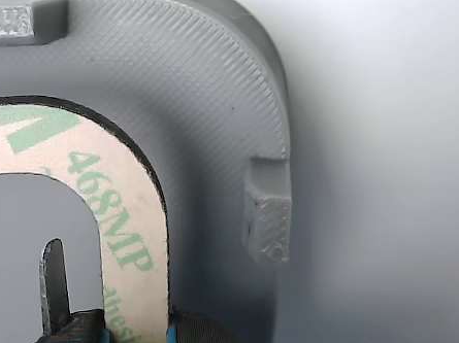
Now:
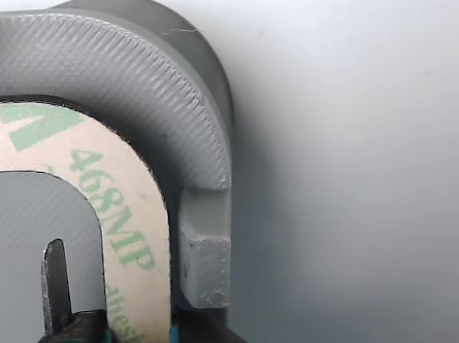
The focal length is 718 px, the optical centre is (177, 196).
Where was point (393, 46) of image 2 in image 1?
[434, 42]
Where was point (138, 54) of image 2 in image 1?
[211, 34]
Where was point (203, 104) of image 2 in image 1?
[268, 81]
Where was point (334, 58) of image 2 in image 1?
[380, 50]
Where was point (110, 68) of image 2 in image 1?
[185, 46]
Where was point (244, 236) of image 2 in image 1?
[293, 212]
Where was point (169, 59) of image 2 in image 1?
[239, 40]
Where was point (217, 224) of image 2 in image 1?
[278, 186]
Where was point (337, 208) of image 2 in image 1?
[379, 189]
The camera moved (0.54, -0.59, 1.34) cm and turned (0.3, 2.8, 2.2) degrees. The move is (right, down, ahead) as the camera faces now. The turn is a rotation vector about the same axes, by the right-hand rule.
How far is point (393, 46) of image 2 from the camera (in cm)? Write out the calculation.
Same point in image 1: (434, 42)
Lens distortion: too large to triangulate
Estimated depth ≈ 16.6 cm
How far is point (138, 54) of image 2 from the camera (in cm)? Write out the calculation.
Same point in image 1: (211, 34)
Lens distortion: too large to triangulate
Estimated depth ≈ 11.8 cm
